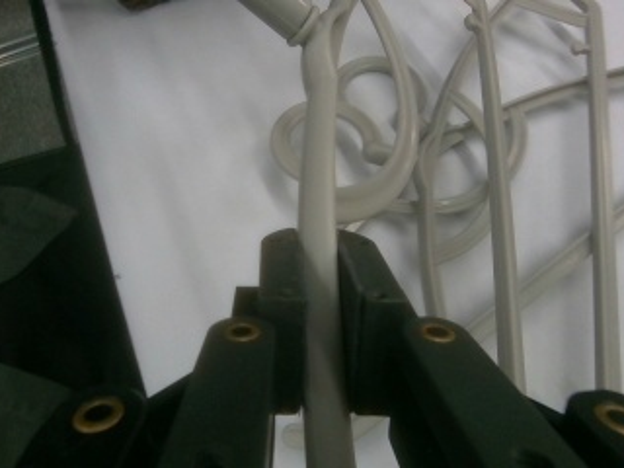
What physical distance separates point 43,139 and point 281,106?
40.73 inches

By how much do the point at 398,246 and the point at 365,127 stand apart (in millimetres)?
74

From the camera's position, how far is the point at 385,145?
9.97 inches

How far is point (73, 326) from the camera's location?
28.3 cm

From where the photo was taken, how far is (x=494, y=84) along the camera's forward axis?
0.984ft

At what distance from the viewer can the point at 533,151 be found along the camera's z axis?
28.3 centimetres

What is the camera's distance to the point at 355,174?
269 mm

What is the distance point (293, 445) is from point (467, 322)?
0.364ft

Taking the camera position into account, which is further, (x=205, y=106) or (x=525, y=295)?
(x=205, y=106)

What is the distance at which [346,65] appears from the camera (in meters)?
0.30

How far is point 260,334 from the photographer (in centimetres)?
6.9

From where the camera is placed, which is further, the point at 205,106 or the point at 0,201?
the point at 0,201

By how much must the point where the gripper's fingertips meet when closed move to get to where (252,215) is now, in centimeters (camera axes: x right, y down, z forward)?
(-3.5, -1.8, 14.1)

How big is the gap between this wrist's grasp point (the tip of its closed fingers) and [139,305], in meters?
0.15

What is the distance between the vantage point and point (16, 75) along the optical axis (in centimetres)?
112.6

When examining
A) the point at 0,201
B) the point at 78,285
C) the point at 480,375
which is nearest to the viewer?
the point at 480,375

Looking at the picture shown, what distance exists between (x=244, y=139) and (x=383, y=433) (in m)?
0.19

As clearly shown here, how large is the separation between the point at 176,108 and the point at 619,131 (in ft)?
0.96

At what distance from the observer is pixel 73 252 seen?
0.31m

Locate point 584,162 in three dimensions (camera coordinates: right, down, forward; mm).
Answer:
(170, -45, 281)

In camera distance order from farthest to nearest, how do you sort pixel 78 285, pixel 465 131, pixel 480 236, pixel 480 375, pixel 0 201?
1. pixel 0 201
2. pixel 78 285
3. pixel 465 131
4. pixel 480 236
5. pixel 480 375

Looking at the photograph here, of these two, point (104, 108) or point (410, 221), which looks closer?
point (410, 221)

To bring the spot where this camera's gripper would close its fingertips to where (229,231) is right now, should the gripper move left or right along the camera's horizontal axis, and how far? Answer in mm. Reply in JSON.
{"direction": "left", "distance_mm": 48}

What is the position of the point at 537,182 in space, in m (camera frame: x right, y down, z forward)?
(0.138, -0.032, 0.273)

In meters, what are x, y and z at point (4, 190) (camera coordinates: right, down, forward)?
(-0.267, -0.038, 0.345)

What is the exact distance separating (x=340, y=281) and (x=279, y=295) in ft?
0.06

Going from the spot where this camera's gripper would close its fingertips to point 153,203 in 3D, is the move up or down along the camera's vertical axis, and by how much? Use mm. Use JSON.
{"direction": "up", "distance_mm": 25}
